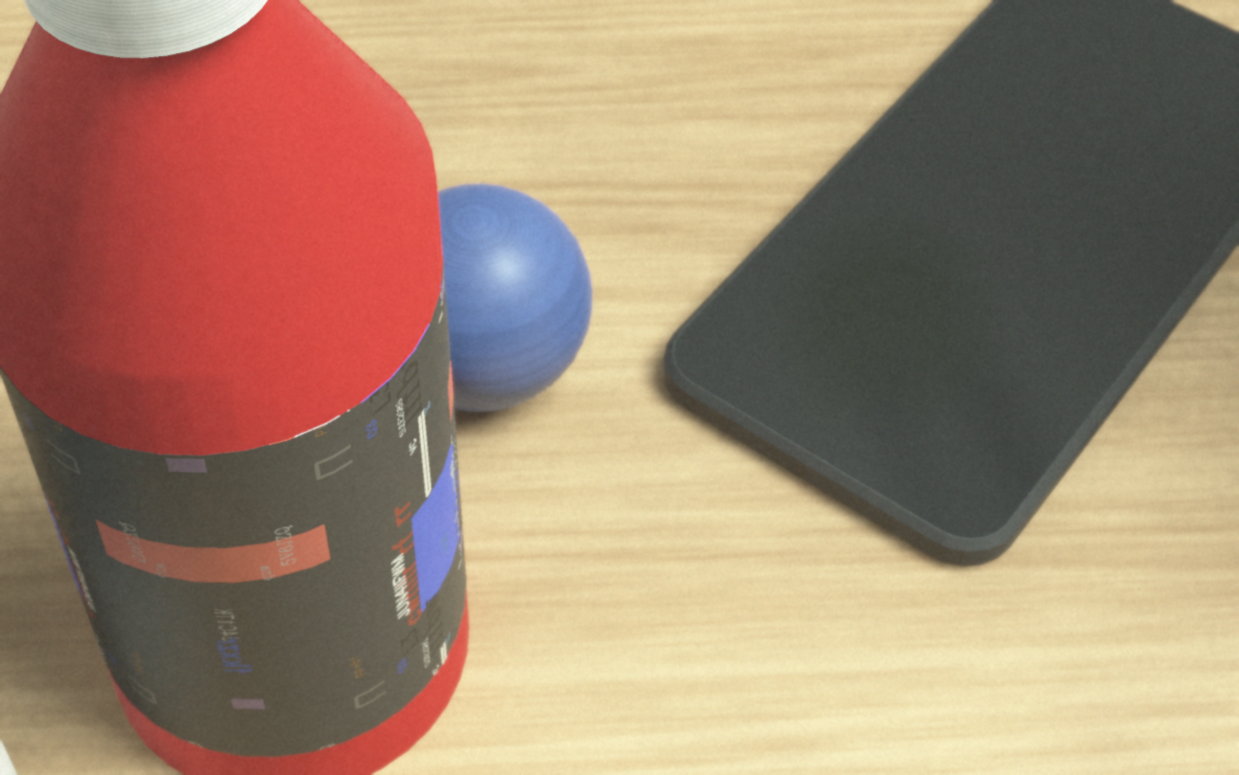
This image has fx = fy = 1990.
distance from camera to the ball at pixel (509,294) (millimeters): 355
distance from camera to pixel (1129,42) (millimeters): 442
measured depth of pixel (666,583) (millimeters): 363
distance from camera to pixel (462,203) (millimeters): 362
